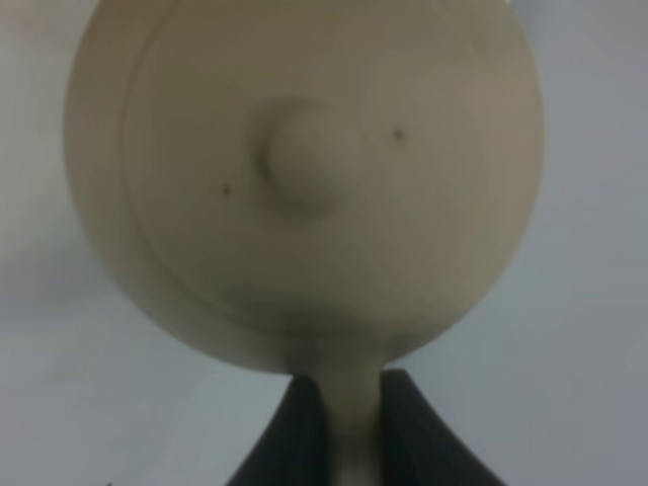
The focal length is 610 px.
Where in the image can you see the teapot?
(305, 172)

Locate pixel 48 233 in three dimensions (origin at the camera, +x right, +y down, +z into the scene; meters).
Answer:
(-0.082, -0.004, 0.184)

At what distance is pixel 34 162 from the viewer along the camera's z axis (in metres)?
0.17

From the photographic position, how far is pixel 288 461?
0.09 metres

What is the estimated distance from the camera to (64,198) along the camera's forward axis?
18.4 centimetres

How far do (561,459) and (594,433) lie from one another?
29mm

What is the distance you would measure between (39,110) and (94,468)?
14.8cm

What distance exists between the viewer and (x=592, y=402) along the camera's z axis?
37.5 centimetres

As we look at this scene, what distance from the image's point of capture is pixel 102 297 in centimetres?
21.1

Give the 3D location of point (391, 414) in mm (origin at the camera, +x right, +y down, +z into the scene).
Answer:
(11, 27, 99)

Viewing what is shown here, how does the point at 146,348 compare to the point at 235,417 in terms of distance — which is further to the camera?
the point at 235,417

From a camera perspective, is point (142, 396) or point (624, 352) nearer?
point (142, 396)

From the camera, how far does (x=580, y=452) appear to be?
0.39 metres

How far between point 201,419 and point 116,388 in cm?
6.9

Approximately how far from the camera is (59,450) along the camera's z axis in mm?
225

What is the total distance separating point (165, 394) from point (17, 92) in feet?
0.48

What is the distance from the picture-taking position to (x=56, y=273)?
192mm

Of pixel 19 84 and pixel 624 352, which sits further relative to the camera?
pixel 624 352
